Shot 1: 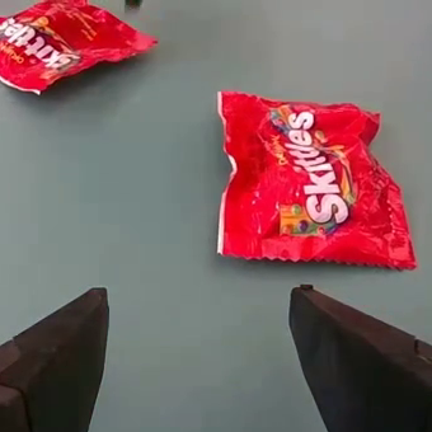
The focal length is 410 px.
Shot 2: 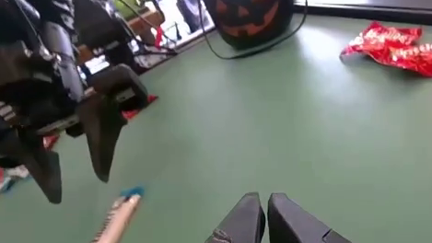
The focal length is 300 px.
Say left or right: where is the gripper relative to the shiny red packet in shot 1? left
